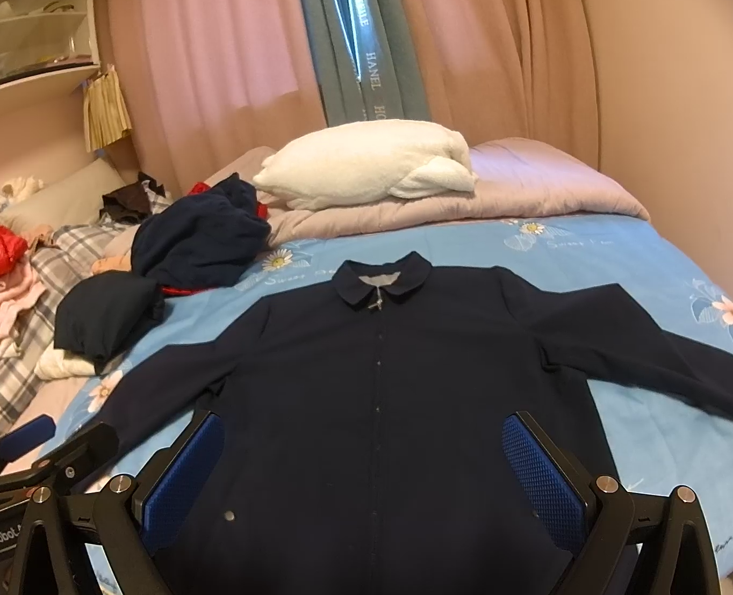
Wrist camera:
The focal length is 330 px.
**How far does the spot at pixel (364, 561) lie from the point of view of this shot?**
8.6 inches

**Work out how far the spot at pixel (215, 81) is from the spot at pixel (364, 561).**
68.2 inches

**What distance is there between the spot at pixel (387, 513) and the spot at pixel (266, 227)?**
24.1 inches

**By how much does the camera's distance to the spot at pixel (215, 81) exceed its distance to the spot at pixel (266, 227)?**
19.6 inches

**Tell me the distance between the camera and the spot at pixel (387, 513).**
10.2 inches

